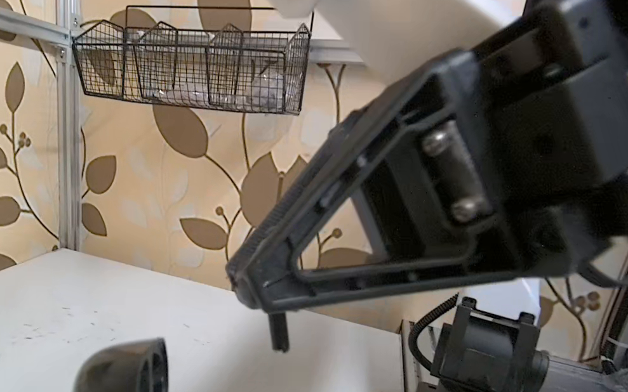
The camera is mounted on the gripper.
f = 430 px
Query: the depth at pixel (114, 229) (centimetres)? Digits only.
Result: 87.8
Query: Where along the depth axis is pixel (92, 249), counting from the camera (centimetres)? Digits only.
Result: 89.4
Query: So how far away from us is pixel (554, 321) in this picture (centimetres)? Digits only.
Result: 77.3
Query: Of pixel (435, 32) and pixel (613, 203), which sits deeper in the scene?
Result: pixel (435, 32)
